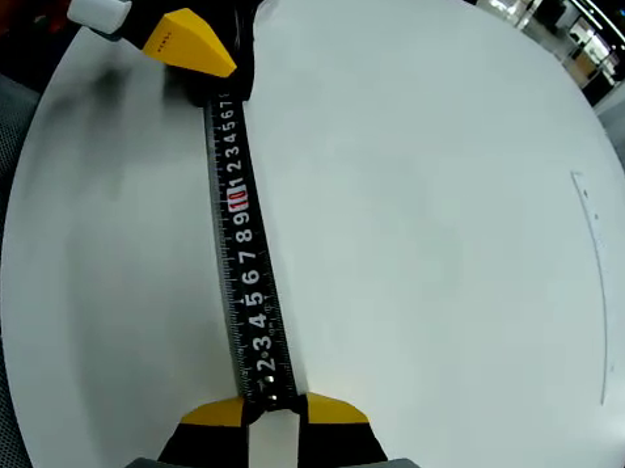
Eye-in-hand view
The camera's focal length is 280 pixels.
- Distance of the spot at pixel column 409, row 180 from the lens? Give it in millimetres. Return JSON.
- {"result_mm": 167}
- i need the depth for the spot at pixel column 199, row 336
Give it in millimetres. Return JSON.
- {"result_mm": 122}
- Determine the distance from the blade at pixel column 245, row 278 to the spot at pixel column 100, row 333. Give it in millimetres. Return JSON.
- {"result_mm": 91}
